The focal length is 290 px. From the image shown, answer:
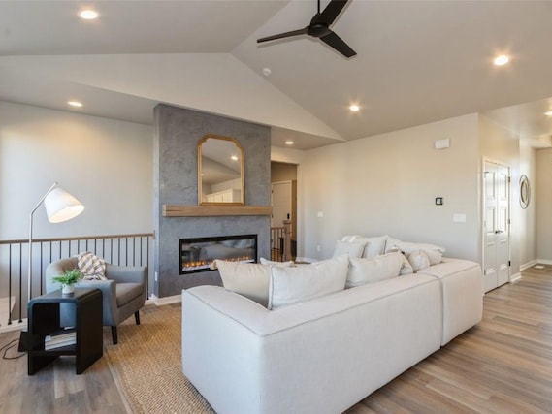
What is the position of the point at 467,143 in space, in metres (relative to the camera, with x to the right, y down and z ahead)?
(2.99, -0.98, 4.49)

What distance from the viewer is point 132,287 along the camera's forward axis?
3339 millimetres

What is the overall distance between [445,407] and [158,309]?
340cm

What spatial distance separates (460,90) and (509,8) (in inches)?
53.8

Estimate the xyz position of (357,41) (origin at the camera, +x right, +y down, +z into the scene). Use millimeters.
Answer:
(999, -2022, 3559)

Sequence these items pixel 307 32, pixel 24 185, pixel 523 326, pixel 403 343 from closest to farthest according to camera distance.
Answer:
pixel 403 343 → pixel 307 32 → pixel 523 326 → pixel 24 185

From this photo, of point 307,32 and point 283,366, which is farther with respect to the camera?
point 307,32

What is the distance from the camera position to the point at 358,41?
3.56 metres

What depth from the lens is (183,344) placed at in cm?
224

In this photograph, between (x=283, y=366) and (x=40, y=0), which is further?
(x=40, y=0)

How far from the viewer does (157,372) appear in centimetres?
244

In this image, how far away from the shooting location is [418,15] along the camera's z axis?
9.93 ft

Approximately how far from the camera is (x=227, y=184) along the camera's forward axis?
16.0ft

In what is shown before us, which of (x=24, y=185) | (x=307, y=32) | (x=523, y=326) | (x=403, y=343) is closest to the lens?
(x=403, y=343)

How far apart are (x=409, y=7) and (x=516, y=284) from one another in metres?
4.95

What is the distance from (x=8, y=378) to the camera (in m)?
2.39

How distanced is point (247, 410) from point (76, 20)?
351 centimetres

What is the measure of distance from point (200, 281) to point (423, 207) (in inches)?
155

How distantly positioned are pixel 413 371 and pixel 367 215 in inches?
152

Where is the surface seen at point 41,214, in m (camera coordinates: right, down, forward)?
(-3.40, 0.11, 4.42)

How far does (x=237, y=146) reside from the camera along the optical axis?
494 cm

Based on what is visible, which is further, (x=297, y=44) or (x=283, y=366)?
(x=297, y=44)

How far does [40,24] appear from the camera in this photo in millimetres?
2754
